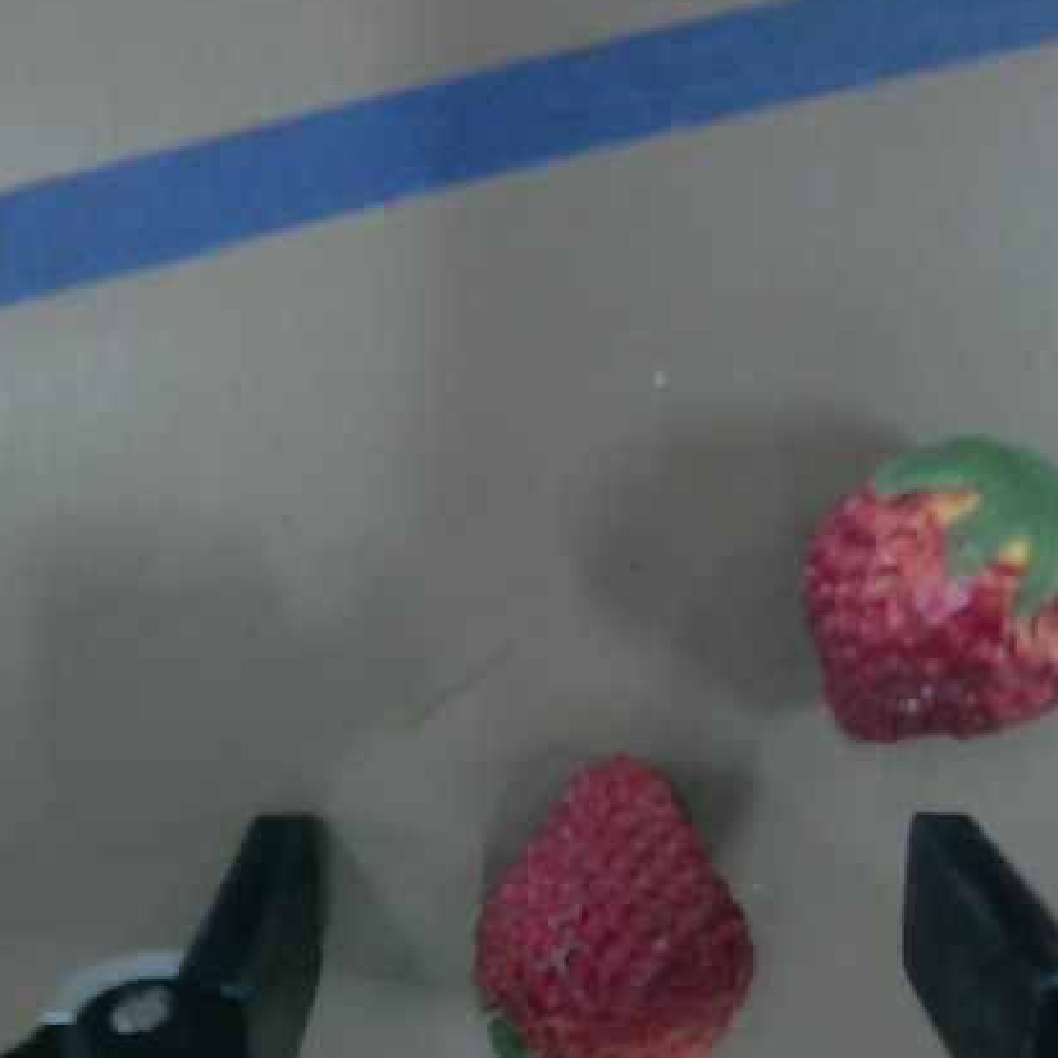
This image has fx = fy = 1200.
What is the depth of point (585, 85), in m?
0.12
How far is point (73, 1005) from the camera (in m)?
0.14
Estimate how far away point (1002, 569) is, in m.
0.12
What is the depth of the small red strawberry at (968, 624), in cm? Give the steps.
Physical size ≈ 3.0 cm
Edge pixels: (928, 450), (993, 729)
Apparent size = √((993 - 928)² + (729 - 450)²) = 286 px
Depth = focal length × physical size / apparent size = 1200 × 3.0 / 286 = 12.6 cm
